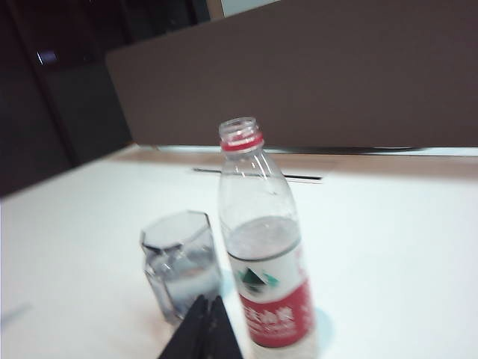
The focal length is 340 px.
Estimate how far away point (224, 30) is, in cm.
77.8
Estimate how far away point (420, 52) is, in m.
0.572
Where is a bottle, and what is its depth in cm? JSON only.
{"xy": [258, 215], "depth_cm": 24.9}
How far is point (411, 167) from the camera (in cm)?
63.0
